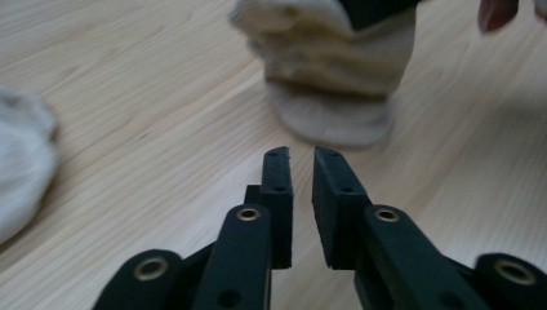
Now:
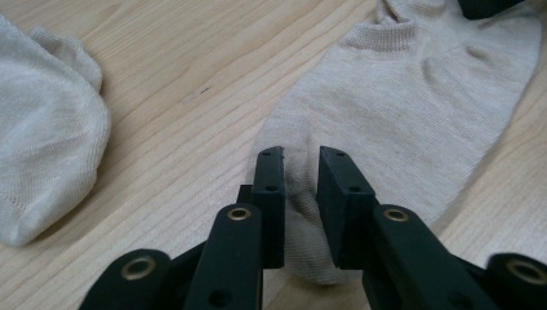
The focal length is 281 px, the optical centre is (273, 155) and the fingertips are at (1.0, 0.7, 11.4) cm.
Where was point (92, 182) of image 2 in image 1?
[31, 216]
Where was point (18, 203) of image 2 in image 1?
out of view
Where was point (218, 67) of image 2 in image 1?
[156, 118]
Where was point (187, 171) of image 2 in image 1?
[119, 202]
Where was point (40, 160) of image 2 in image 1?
out of view
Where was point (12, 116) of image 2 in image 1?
out of view
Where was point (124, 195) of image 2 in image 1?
[61, 225]
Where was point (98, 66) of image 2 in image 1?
[52, 117]
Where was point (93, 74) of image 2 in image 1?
[45, 124]
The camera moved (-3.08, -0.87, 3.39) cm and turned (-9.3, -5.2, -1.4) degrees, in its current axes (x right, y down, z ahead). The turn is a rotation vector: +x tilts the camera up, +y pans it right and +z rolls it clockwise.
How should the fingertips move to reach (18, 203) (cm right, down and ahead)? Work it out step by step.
In image 1: out of view, so can't triangulate
Depth by eye ≈ 11.6 cm
Right of the camera = (x - centre x) * depth / focal length = (18 - 273) * 11.6 / 281 = -10.5 cm
Down from the camera = (y - centre y) * depth / focal length = (203 - 155) * 11.6 / 281 = 2.0 cm
From the fingertips = (right, down, depth) - fingertips = (-10.5, 2.0, 11.6) - (1.0, 0.7, 11.4) = (-11.5, 1.3, 0.2) cm
If I closed now, would that point be between the fingertips? no
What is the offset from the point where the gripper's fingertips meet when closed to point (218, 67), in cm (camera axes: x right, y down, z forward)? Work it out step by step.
In image 1: (156, 118)
Lens distortion: small
Without the rotation = (156, 118) rotated by (9.3, 5.2, 1.4) degrees = (183, 70)
Parallax in x = 183 - 218 = -35 px
Pixels from centre = 183 - 273 = -90 px
Depth = (focal length * move right - pixels from centre * move ahead) / parallax = (281 * (-3.08) - (-90) * 3.39) / (-35) = (-865.48 - (-305.1)) / (-35) = -560.38 / (-35) = 16.0 cm
Right of the camera = (x - centre x) * depth / focal length = (218 - 273) * 16.0 / 281 = -3.1 cm
Down from the camera = (y - centre y) * depth / focal length = (67 - 155) * 16.0 / 281 = -5.0 cm
From the fingertips = (right, down, depth) - fingertips = (-3.1, -5.0, 16.0) - (1.0, 0.7, 11.4) = (-4.1, -5.7, 4.6) cm
If I closed now, would that point be between the fingertips? no
